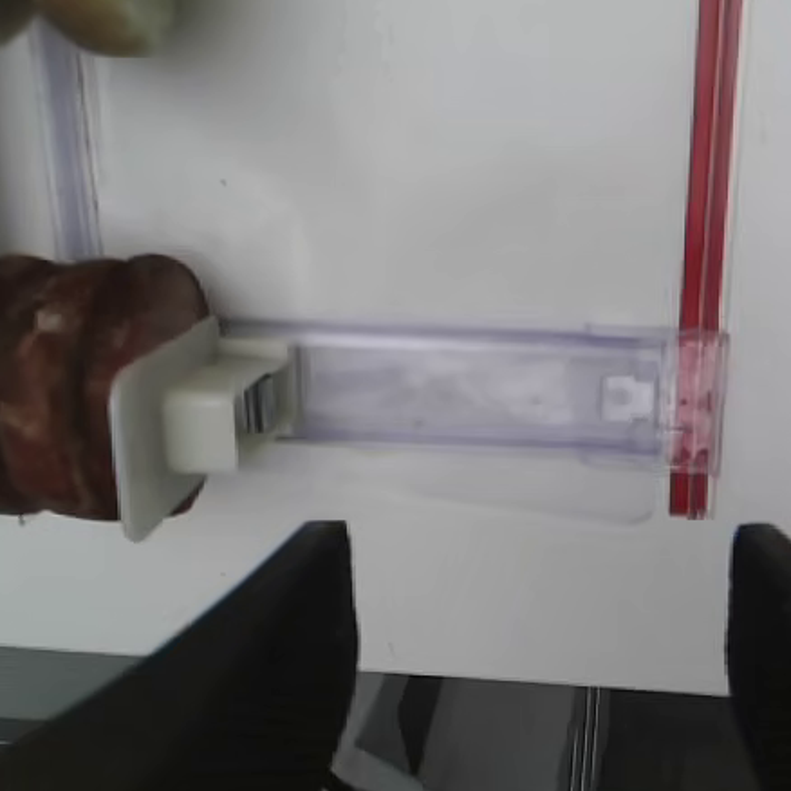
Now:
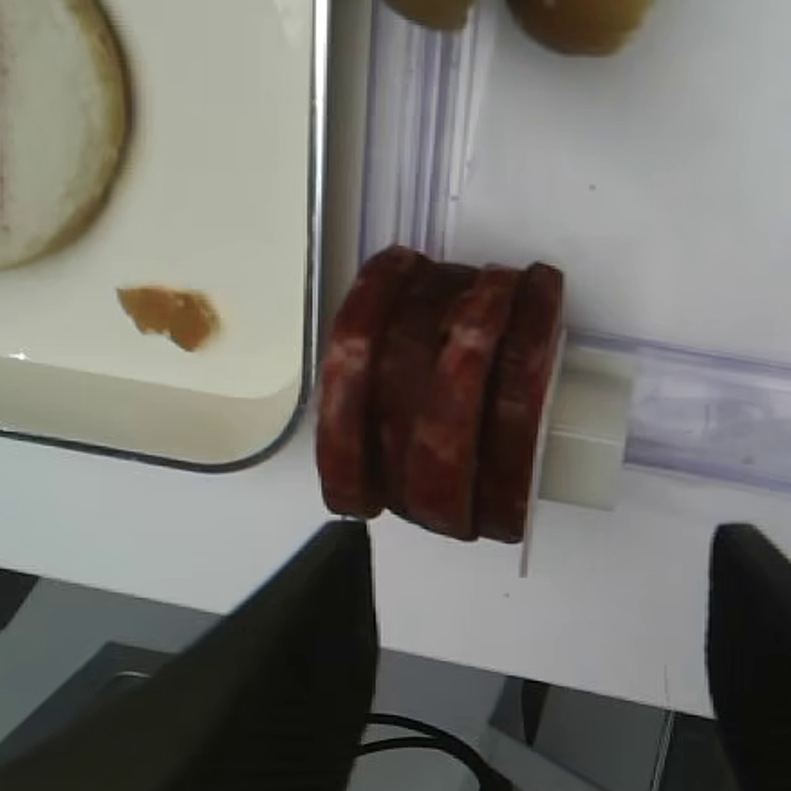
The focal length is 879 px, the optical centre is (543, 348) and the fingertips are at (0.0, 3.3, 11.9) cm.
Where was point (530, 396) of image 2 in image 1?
[110, 370]
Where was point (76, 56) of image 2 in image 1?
out of view
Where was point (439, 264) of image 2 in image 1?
[57, 266]
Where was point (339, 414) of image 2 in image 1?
out of view
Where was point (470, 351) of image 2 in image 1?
[42, 334]
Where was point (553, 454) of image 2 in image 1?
[165, 426]
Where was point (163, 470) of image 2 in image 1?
out of view
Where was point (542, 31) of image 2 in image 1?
[78, 37]
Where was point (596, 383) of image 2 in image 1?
[233, 363]
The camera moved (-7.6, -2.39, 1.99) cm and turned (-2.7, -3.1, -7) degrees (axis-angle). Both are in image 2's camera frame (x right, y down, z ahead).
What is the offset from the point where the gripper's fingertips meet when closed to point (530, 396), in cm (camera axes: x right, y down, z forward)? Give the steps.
Same point in image 1: (110, 370)
Lens distortion: small
Corrected for the turn = (110, 370) rotated by (2.7, 3.1, 7) degrees = (170, 280)
Disparity in x = 170 - 530 = -360 px
Pixels from centre = 170 - 543 = -373 px
Depth = (focal length · move right - pixels from centre · move ahead) / disparity = (879 · (-7.6) - (-373) · 1.99) / (-360) = (-6680.4 - (-742.27)) / (-360) = -5938.13 / (-360) = 16.5 cm
Right of the camera = (x - centre x) · depth / focal length = (530 - 543) · 16.5 / 879 = -0.2 cm
Down from the camera = (y - centre y) · depth / focal length = (396 - 348) · 16.5 / 879 = 0.9 cm
From the fingertips = (right, down, depth) - fingertips = (-0.2, 0.9, 16.5) - (0.0, 3.3, 11.9) = (-0.2, -2.4, 4.6) cm
Between the fingers? no
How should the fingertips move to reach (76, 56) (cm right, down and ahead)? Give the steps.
Same point in image 1: out of view, so can't triangulate
Estimated depth ≈ 20.6 cm
Right of the camera ≈ -10.8 cm
Down from the camera ≈ -6.7 cm
From the fingertips = (right, down, depth) - fingertips = (-10.8, -6.7, 20.6) - (0.0, 3.3, 11.9) = (-10.8, -10.0, 8.7) cm
Between the fingers? no
